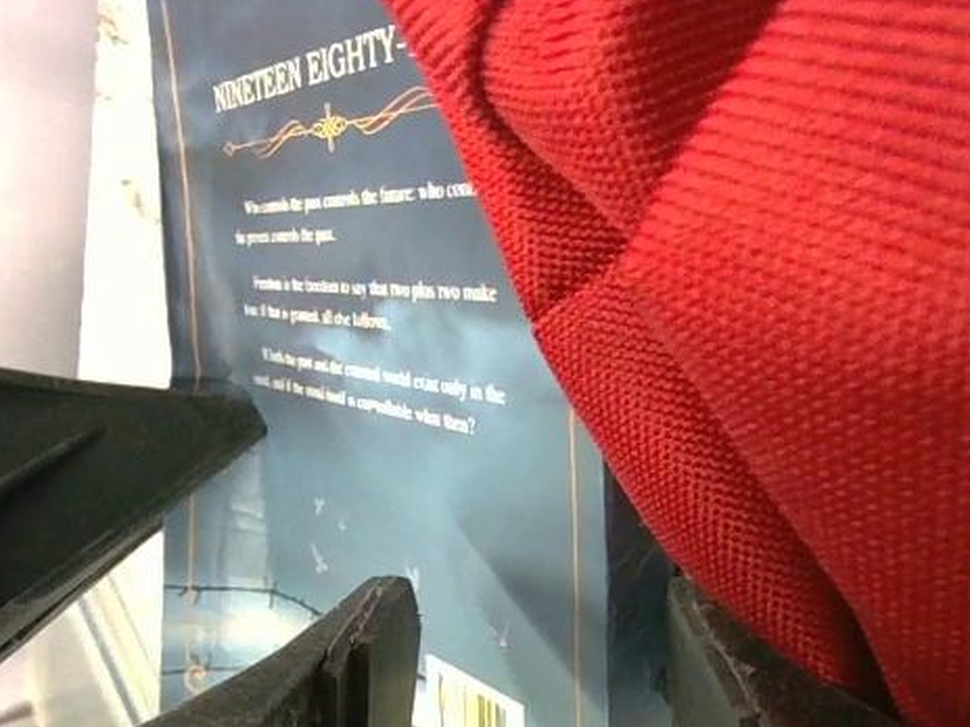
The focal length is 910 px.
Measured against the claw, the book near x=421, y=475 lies left.
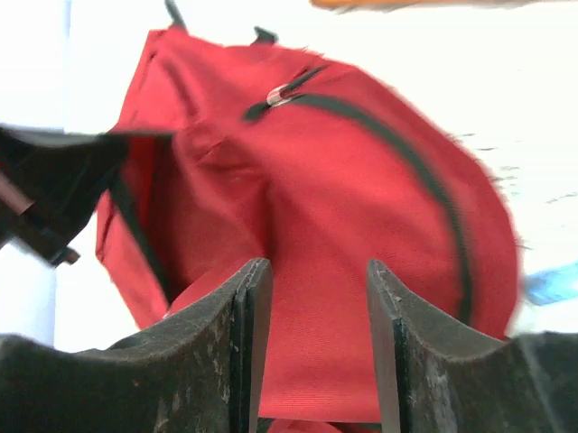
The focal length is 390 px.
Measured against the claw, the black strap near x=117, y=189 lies left.
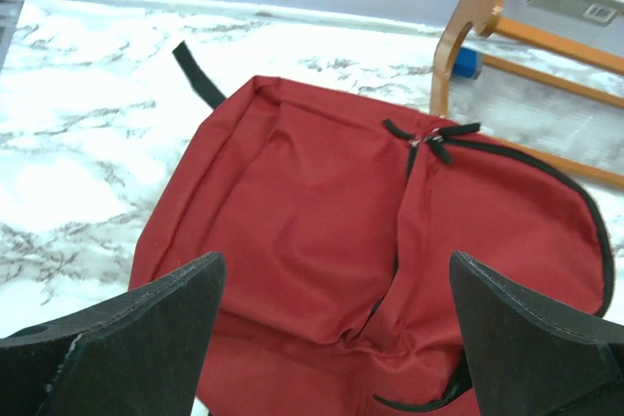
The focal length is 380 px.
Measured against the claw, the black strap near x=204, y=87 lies left.
